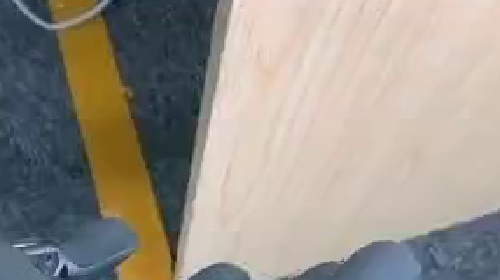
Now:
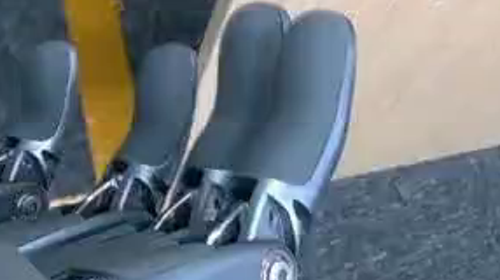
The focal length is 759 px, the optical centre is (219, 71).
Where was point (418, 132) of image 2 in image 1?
[445, 195]
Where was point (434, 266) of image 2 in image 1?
out of view
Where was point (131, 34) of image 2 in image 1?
[143, 120]
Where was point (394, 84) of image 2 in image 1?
[409, 149]
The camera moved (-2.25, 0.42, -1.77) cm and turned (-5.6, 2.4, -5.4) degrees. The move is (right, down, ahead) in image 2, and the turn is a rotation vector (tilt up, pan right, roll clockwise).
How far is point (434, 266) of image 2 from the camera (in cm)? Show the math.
Match in image 1: out of view, so can't triangulate
Estimated depth ≈ 87.0 cm
